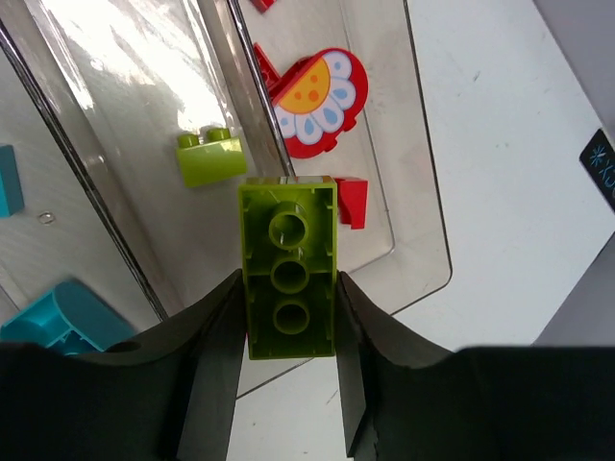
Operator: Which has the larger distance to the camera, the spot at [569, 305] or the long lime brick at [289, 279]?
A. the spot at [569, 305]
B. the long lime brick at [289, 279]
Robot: A
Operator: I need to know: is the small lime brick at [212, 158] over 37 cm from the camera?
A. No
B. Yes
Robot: A
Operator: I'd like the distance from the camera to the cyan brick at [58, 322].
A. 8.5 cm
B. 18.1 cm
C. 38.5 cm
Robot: B
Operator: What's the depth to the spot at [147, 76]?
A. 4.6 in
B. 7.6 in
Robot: B
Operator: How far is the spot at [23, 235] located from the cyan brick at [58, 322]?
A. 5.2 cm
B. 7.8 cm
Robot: A
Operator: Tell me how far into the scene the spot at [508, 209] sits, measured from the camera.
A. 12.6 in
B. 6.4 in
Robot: A
